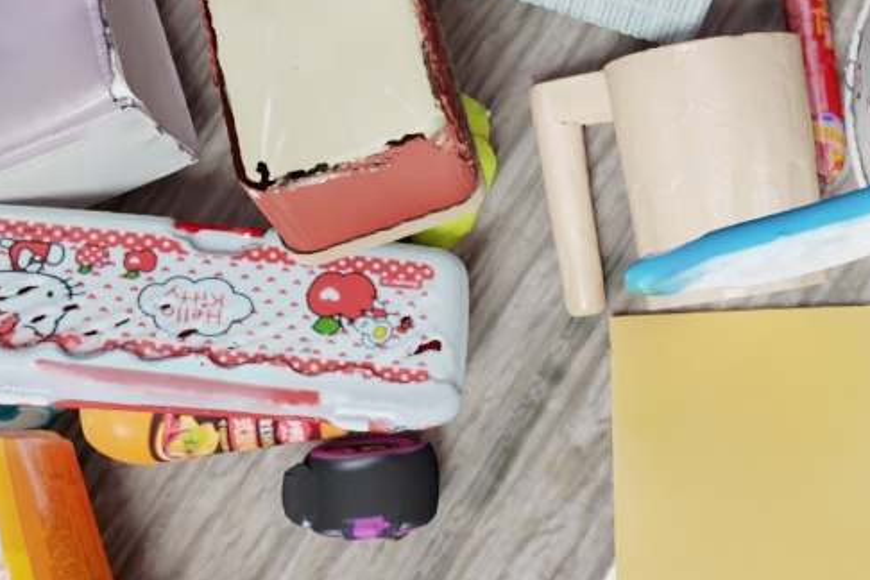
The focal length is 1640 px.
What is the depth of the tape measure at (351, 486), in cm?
68.2
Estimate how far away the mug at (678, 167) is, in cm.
69.1
